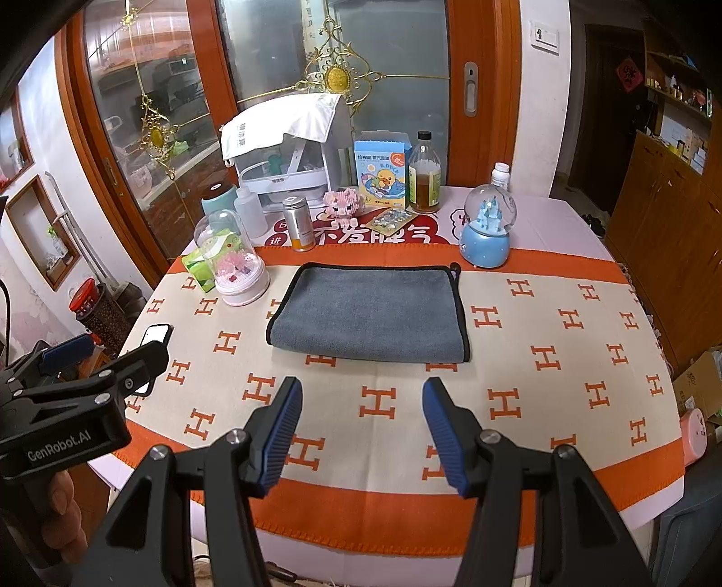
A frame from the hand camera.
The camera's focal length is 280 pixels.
> If this photo were rotated a quarter turn anticlockwise, which part would the blue snow globe end up in, bottom or top?
[A] top
[B] bottom
A
> Which would leave less of the scene visible when the robot holds it up to its camera, the grey towel at 400,314 or the blue snow globe?
[A] the grey towel
[B] the blue snow globe
A
> Which would hide a smaller part of the camera image when carried close to the lens, the blue snow globe or the grey towel at 400,314?
[A] the blue snow globe
[B] the grey towel
A
> If the phone were shoved to the right across the picture, would it head toward the edge or the middle?
[A] the edge
[B] the middle
B
> A person faces the camera. To push the blue snow globe toward the phone, which way should they slide it, their left or right?
[A] left
[B] right
B
